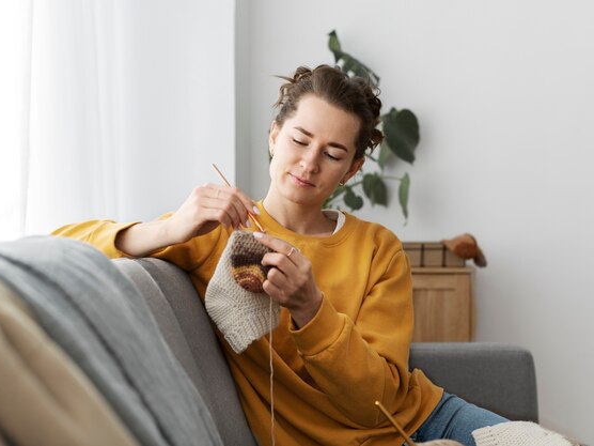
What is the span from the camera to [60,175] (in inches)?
88.2

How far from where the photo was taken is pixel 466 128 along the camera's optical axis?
373 centimetres

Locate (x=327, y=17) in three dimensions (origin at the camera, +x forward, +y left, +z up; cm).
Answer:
(381, -13, 85)

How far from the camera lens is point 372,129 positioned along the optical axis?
1.90 meters

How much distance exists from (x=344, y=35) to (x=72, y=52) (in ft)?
5.66

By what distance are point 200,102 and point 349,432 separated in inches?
75.7

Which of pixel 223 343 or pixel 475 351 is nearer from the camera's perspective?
pixel 223 343

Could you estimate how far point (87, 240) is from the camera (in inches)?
64.1

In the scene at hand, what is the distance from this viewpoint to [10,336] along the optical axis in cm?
79

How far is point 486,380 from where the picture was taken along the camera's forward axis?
2.18 m

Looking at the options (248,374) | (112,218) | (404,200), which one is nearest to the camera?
(248,374)

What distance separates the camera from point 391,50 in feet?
12.4

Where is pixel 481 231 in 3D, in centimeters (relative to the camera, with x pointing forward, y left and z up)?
(373, -75, -3)

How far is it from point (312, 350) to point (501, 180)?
237 cm

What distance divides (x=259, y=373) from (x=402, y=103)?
2.27 m

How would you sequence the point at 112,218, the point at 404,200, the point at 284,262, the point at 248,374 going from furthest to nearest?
1. the point at 404,200
2. the point at 112,218
3. the point at 248,374
4. the point at 284,262

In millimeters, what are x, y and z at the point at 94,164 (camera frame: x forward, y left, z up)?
(2446, 539, 156)

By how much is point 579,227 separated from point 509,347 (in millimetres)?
1591

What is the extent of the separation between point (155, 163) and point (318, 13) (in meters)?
1.12

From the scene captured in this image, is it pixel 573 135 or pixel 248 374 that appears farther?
pixel 573 135

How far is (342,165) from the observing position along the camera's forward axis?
1.78m

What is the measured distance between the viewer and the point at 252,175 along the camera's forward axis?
12.5ft

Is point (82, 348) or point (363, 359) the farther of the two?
point (363, 359)
